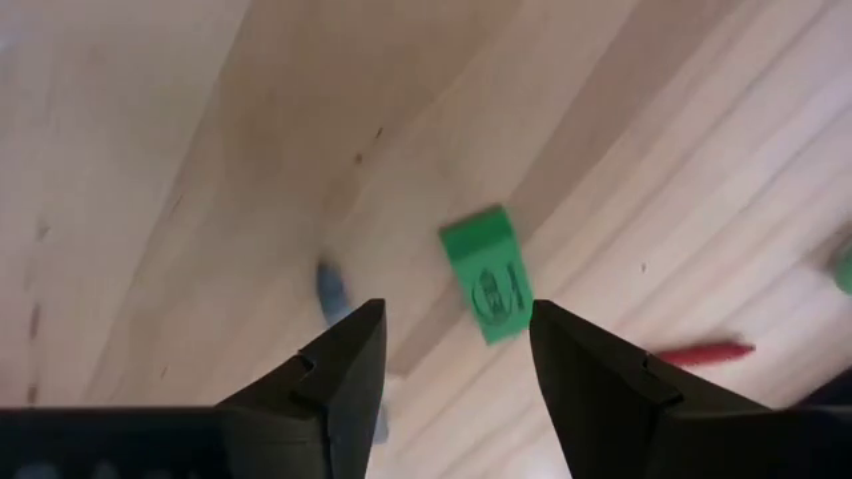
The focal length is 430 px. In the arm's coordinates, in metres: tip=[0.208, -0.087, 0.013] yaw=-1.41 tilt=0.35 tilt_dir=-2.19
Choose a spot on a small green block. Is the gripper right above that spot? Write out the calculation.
Small green block: pixel (486, 277)
Going straight down, the gripper lands at: (438, 261)
Error right in the picture ≈ 0.014 m
Error up in the picture ≈ -0.006 m
Picture right, in the arm's axes = (cos(yaw), sin(yaw)) = (cos(-1.41), sin(-1.41)) = (0.160, -0.987)
Picture up, in the arm's axes = (-sin(yaw), cos(yaw)) = (0.987, 0.160)
Move = error right × picture right + error up × picture up = 0.014 × (0.160, -0.987) + (-0.006) × (0.987, 0.160) = (-0.004, -0.015) m
Goal = tip + move = (0.208, -0.087) + (-0.004, -0.015) = (0.204, -0.102) m
Distance to move = √((-0.004)² + (-0.015)²) = 0.016 m
Lined up (within 0.02 m)? 0.016 < 0.02, so yes
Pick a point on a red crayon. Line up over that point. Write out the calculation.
Red crayon: pixel (703, 353)
Going straight down, the gripper lands at: (438, 261)
Error right in the picture ≈ 0.125 m
Error up in the picture ≈ -0.074 m
Picture right, in the arm's axes = (cos(yaw), sin(yaw)) = (cos(-1.41), sin(-1.41)) = (0.160, -0.987)
Picture up, in the arm's axes = (-sin(yaw), cos(yaw)) = (0.987, 0.160)
Move = error right × picture right + error up × picture up = 0.125 × (0.160, -0.987) + (-0.074) × (0.987, 0.160) = (-0.053, -0.135) m
Goal = tip + move = (0.208, -0.087) + (-0.053, -0.135) = (0.155, -0.222) m
Distance to move = √((-0.053)² + (-0.135)²) = 0.145 m
Lined up before moving (within 0.02 m)? 0.145 ≥ 0.02, so no
